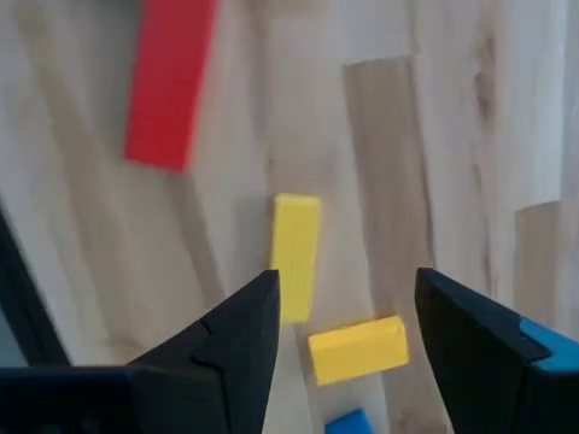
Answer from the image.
Operator: Where does the yellow block at [360, 350] sit laterally compared with the fingertips (mm)?
Robot: 17 mm right.
Operator: From the wrist cam's point of view, where is the red block at [177, 24] relative to the gripper's aim, horizontally and vertically?
[a] 72 mm right; 76 mm up
[b] 72 mm right; 76 mm down
[c] 72 mm left; 76 mm up
[d] 72 mm left; 76 mm down
Robot: c
Operator: Approach-axis distance from fingertips to the red block at [177, 24], please.
[a] 171 mm
[b] 303 mm
[c] 97 mm
Robot: c
